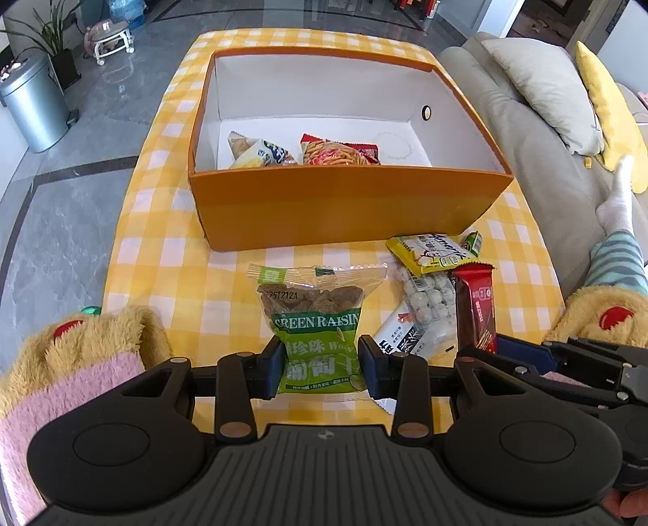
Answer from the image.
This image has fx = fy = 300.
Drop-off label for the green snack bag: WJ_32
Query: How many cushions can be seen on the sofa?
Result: Two cushions
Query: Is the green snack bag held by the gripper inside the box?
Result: No, it is outside the box.
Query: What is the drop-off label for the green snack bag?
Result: WJ_32
Query: Tell me the distance from the camera to the grey sofa at pixel <539, 134>. Measure in cm. No need to be exact. Write numbers in words.
Result: fifty-four centimetres
Query: What depth does the camera see the green raisin packet at pixel <314, 324> at? Measure in cm. No need to be exact. Write numbers in words.
Result: thirteen centimetres
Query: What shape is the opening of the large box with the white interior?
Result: The opening of the box is roughly rectangular.
Query: Tell me which of the yellow packet at pixel <429, 251> and point <252, 120> sits nearer to the lens.
Result: the yellow packet at pixel <429, 251>
